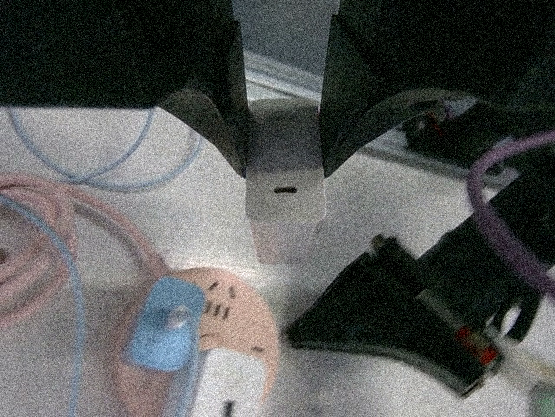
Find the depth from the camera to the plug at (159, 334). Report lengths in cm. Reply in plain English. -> 16.0 centimetres or so.
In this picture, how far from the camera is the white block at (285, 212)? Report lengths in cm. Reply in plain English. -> 11.7 centimetres from the camera.
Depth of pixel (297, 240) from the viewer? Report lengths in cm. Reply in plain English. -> The camera is 13.3 centimetres from pixel (297, 240).
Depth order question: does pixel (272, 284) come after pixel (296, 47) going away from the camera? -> No.
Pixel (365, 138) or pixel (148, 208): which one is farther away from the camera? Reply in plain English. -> It's pixel (148, 208).
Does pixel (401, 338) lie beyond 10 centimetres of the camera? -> Yes.
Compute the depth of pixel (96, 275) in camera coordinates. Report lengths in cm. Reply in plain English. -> 22.2 centimetres or so.
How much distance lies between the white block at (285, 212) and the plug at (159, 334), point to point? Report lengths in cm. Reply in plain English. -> Roughly 9.2 centimetres in a straight line.
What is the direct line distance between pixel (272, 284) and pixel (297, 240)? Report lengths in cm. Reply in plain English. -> roughly 15.4 centimetres
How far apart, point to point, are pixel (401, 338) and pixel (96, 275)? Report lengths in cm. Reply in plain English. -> Around 19.9 centimetres, point to point.
